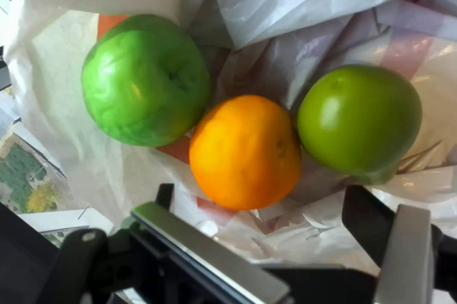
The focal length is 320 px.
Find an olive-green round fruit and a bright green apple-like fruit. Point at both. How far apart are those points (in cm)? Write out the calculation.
Olive-green round fruit: pixel (358, 119), depth ~ 15.5 cm
Bright green apple-like fruit: pixel (145, 80), depth ~ 15.2 cm
Difference in the image plane ~ 10.5 cm
Depth difference = 15.5 - 15.2 = 0.3 cm
Distance = sqrt(difference in the image plane**2 + depth difference**2) = sqrt(10.5**2 + 0.3**2) = 10.5 cm
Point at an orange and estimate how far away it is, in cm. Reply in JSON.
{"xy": [245, 153], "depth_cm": 16.4}
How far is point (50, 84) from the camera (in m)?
0.189
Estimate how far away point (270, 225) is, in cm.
23.6
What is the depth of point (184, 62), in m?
0.165
